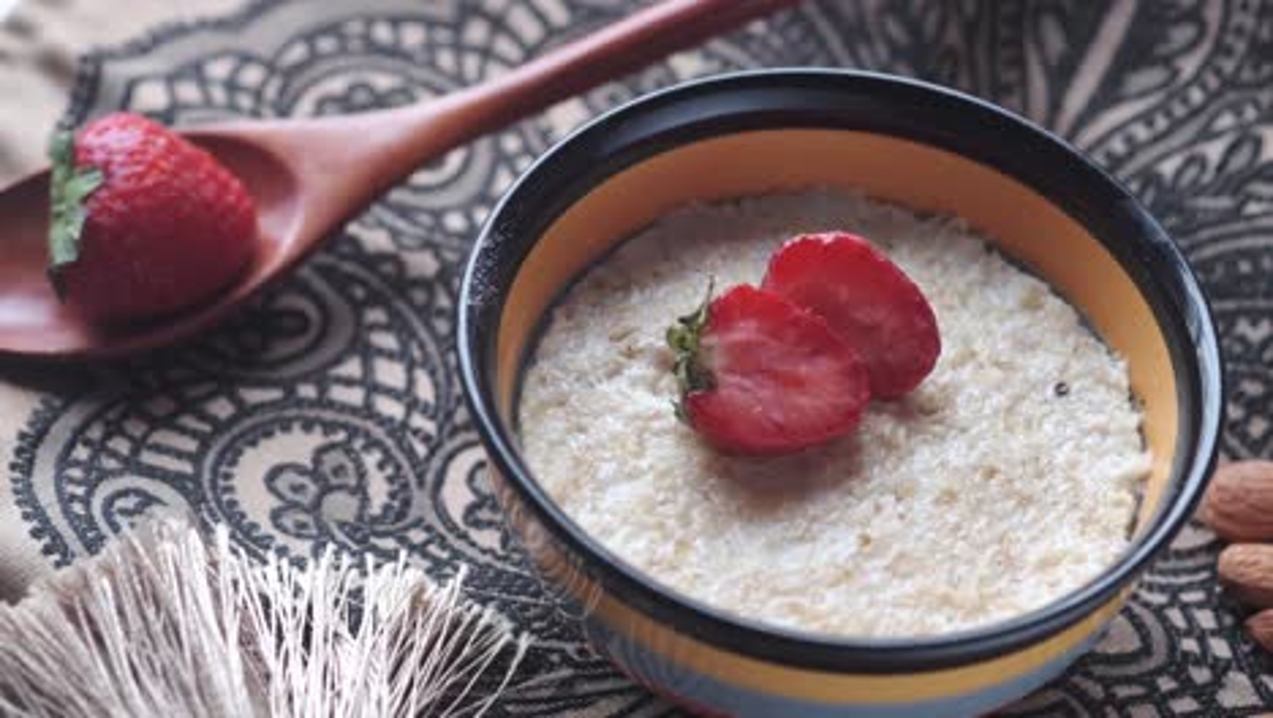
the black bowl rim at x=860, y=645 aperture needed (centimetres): 11.4
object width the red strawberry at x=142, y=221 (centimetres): 3.5
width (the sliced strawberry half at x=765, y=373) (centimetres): 2.5
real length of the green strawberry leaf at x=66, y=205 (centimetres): 2.8
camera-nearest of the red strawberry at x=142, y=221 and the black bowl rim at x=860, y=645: black bowl rim
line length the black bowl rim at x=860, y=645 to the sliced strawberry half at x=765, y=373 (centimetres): 5.4
